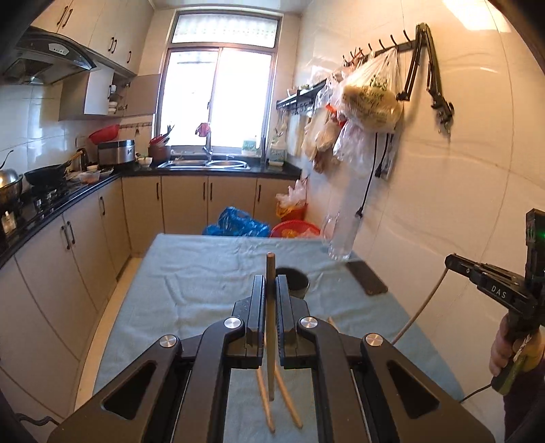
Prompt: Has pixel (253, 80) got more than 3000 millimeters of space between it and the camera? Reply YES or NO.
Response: NO

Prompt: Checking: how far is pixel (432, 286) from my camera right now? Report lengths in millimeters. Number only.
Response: 488

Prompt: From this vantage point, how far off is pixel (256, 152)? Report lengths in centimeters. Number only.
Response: 201.1

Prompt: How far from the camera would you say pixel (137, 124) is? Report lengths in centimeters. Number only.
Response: 156.4

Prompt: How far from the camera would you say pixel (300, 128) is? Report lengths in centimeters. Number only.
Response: 152.4

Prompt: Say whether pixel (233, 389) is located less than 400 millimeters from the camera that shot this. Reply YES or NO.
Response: YES

